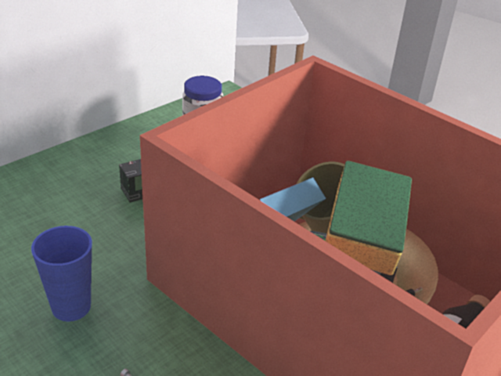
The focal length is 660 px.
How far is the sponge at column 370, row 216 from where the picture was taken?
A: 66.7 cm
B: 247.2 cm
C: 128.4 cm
A
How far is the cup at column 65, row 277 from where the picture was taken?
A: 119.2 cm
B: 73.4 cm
B
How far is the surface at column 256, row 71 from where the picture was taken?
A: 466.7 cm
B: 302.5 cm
B
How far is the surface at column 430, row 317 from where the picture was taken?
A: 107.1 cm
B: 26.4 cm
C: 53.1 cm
C
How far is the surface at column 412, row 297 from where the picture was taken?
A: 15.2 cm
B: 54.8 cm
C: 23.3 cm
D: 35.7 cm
B
